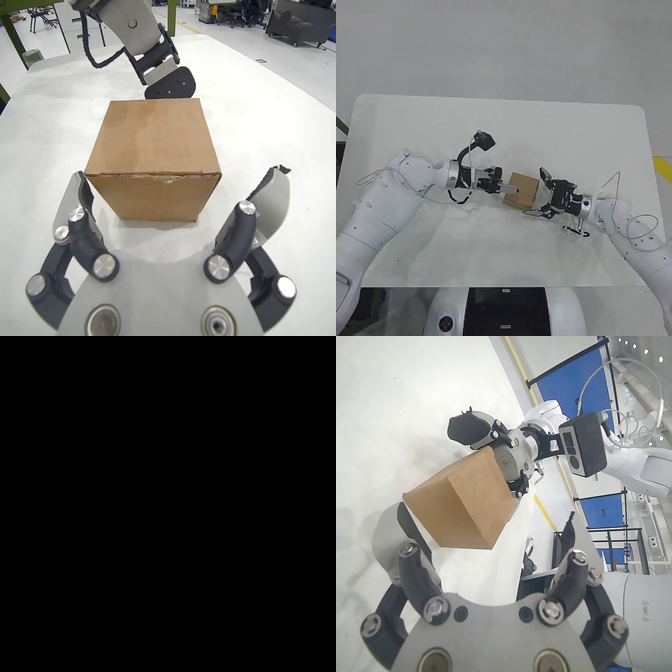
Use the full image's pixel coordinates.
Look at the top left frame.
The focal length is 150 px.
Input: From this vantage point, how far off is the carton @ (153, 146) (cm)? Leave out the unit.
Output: 9.3
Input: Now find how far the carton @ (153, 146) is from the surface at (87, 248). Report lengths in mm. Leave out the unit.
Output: 62
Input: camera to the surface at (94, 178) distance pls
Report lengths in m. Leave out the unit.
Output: 0.085
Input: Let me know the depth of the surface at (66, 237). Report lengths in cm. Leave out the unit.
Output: 7.5
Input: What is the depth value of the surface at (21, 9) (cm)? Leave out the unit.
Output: 34.4
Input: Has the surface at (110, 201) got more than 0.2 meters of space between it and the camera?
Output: Nope
